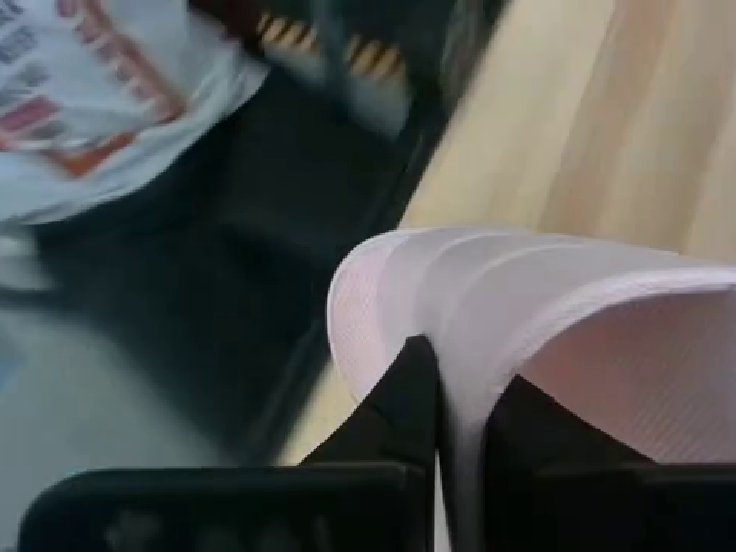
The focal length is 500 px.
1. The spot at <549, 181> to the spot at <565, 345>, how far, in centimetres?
approximately 15.3cm
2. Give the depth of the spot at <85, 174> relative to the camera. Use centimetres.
approximately 55.5cm
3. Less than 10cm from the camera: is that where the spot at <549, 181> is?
no
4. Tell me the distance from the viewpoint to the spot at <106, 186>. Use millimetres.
approximately 581mm
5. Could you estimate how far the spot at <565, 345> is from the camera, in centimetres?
approximately 12.1cm
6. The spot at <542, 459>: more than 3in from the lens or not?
no
